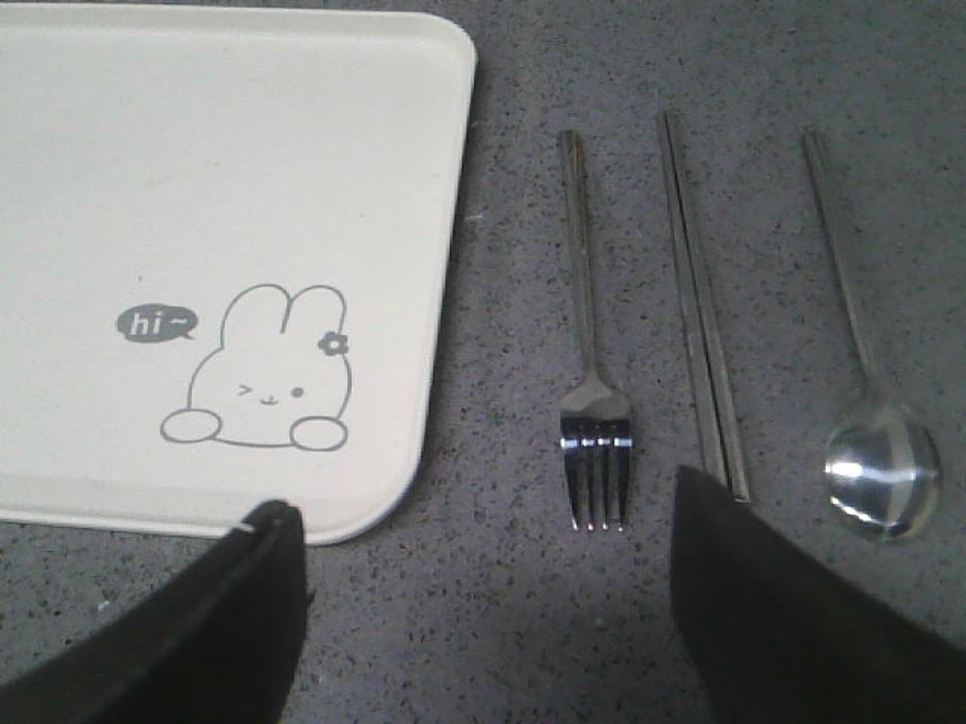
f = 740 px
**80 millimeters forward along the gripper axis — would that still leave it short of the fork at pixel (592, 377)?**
yes

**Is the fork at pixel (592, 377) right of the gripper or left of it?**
I'm going with right.

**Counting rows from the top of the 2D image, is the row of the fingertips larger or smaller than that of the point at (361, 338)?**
The row number is larger for the fingertips.

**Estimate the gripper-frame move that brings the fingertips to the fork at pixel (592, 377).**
Go 37 millimeters to the right, 35 millimeters down and 151 millimeters forward.

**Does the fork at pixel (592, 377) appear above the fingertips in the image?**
Yes.

